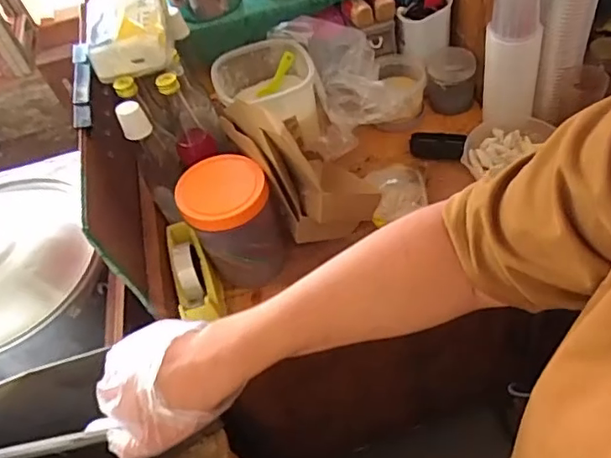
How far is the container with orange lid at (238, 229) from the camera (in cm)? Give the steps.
Endpoints: (205, 158), (267, 283)
Actual size ≈ 20.9 cm
Size in pixels = √((267 − 205)² + (283 − 158)²) = 140 px
Focal length ≈ 550 px
Depth = focal length × actual size / size in pixels = 550 × 20.9 / 140 = 82.1 cm
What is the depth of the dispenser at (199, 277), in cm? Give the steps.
Endpoints: (182, 221), (201, 321)
Actual size ≈ 15.1 cm
Size in pixels = √((201 − 182)² + (321 − 221)²) = 102 px
Depth = focal length × actual size / size in pixels = 550 × 15.1 / 102 = 81.4 cm
